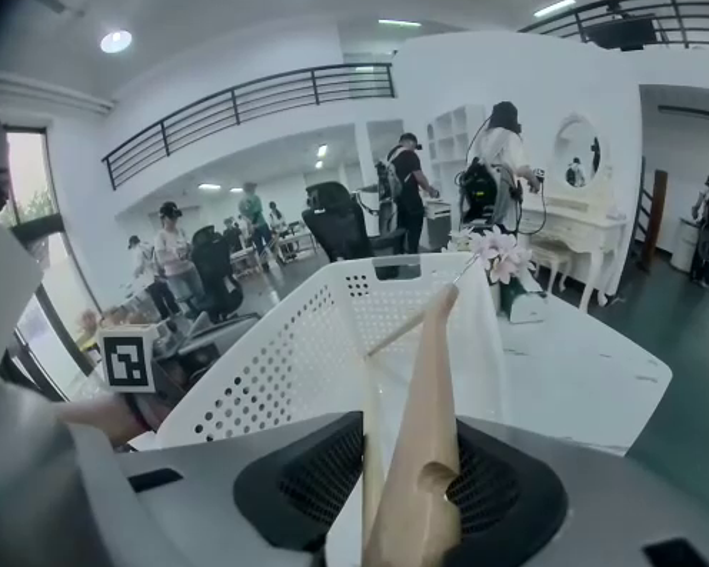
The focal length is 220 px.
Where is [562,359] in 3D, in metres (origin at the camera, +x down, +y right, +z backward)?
(0.136, 0.385, -0.273)

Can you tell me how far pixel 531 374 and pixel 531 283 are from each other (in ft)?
0.666

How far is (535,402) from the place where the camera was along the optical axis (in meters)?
0.233

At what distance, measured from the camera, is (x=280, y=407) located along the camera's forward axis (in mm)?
254

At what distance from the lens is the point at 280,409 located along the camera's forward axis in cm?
25.4

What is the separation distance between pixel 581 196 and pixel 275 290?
12.031 ft

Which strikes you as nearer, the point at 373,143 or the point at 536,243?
the point at 536,243

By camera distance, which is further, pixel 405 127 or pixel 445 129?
pixel 405 127

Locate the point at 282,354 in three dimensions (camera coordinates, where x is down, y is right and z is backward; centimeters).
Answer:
(9.2, -9.7, -27.6)

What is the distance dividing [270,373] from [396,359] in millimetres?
233

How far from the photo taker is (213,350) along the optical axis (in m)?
0.217

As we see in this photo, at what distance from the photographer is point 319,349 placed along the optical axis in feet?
1.105

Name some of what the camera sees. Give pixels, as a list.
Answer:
- hanger [423,432]

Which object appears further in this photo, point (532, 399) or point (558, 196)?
point (558, 196)

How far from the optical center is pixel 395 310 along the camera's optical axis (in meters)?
0.374

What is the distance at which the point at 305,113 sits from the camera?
3.341 meters

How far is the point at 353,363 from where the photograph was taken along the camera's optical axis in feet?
1.325

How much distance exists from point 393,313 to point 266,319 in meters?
0.212
